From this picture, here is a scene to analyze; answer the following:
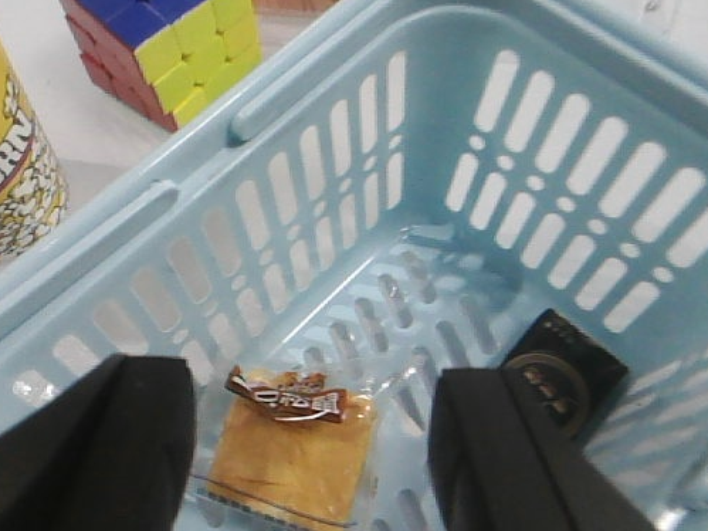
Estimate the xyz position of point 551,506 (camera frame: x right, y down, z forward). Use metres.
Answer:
(0.023, 0.028, 0.083)

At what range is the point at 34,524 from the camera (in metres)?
0.076

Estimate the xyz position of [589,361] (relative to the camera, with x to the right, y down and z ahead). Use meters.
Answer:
(0.127, 0.051, 0.385)

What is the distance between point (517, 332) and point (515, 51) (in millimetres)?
172

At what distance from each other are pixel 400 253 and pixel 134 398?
0.344 m

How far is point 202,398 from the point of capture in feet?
1.254

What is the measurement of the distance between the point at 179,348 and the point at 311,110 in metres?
0.132

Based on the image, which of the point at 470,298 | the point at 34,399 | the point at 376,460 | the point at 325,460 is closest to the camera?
the point at 34,399

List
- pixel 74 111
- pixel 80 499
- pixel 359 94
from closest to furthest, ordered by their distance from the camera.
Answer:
pixel 80 499, pixel 359 94, pixel 74 111

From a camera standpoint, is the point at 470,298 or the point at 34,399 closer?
the point at 34,399

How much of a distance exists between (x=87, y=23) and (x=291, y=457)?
0.293 metres

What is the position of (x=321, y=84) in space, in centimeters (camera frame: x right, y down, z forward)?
(-1.4, -7.7, 29.2)

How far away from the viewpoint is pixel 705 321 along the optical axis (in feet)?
1.072

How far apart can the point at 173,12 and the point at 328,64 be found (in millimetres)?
173

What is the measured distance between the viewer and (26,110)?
1.249ft

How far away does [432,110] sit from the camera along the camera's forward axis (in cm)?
36.4

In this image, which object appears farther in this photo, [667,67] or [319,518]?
[319,518]

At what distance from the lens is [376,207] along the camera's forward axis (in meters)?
0.413

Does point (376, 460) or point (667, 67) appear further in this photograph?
point (376, 460)

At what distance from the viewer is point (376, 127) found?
1.142 ft

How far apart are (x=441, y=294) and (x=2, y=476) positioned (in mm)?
365

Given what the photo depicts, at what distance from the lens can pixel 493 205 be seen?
399 mm

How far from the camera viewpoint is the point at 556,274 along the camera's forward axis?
400mm
